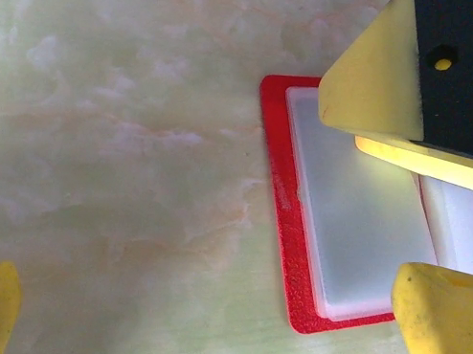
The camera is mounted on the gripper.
Tell me whether the jaws would still fall short of the pale pocket located at (x=354, y=228) once pushed 3 cm along their axis. Write 1 for yes and 0 for no. 1
Which direction and how far sideways to align the fingertips with the pale pocket located at (x=354, y=228) in centimetres? Leave out the unit. Positive means right. +6.5
